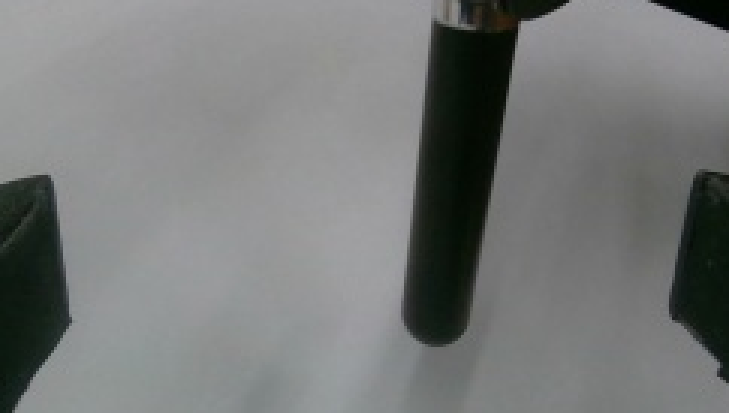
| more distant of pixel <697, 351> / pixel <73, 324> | pixel <697, 351> |
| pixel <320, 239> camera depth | 23.6 cm |
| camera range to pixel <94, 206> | 21.8 cm |
